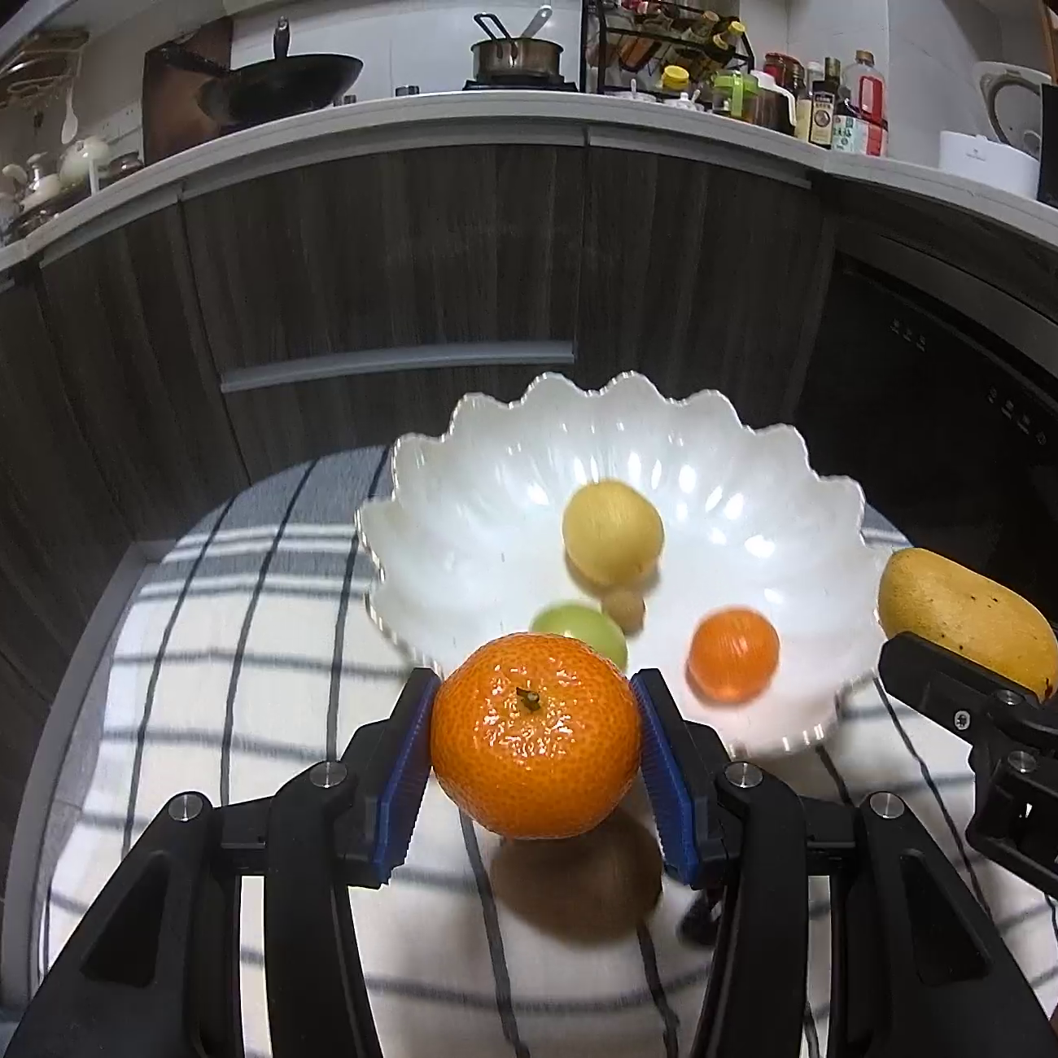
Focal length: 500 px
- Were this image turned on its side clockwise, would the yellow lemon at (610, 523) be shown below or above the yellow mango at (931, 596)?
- Above.
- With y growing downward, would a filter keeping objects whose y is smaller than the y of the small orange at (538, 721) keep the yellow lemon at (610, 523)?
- Yes.
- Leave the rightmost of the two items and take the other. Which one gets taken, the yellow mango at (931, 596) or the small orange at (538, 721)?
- The small orange.
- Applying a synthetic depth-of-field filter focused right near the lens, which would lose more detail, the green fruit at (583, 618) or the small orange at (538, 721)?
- The green fruit.
